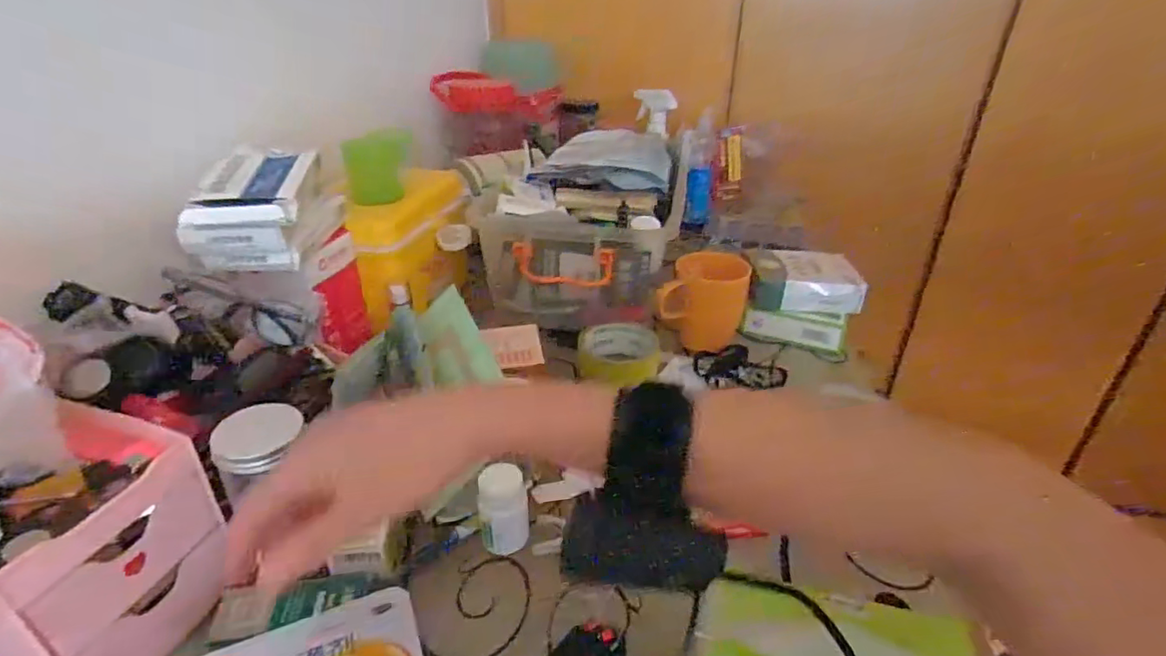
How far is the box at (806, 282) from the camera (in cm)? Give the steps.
Endpoints: (752, 281), (868, 287)
Physical size ≈ 14.7 cm
Size in the image = sqrt((868 - 752)^2 + (287 - 281)^2) = 116 px
Focal length ≈ 570 px
Depth = focal length * physical size / size in the image = 570 * 14.7 / 116 = 72.2 cm
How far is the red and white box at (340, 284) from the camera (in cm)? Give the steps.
Endpoints: (327, 241), (352, 352)
Physical size ≈ 12.2 cm
Size in the image = sqrt((352 - 327)^2 + (352 - 241)^2) = 114 px
Depth = focal length * physical size / size in the image = 570 * 12.2 / 114 = 61.0 cm
